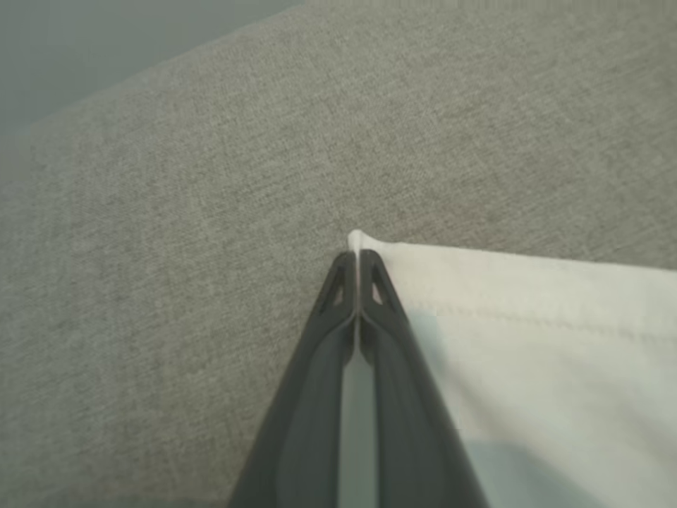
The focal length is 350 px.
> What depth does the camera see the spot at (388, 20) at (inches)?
5.2 in.
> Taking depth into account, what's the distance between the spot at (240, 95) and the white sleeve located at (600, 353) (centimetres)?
14.3 cm.
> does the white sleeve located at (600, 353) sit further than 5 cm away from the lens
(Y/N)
Y.
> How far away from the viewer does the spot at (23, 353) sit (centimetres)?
10.7 cm.
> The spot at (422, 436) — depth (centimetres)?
5.8 cm.
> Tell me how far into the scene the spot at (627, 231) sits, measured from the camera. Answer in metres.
0.092 m.
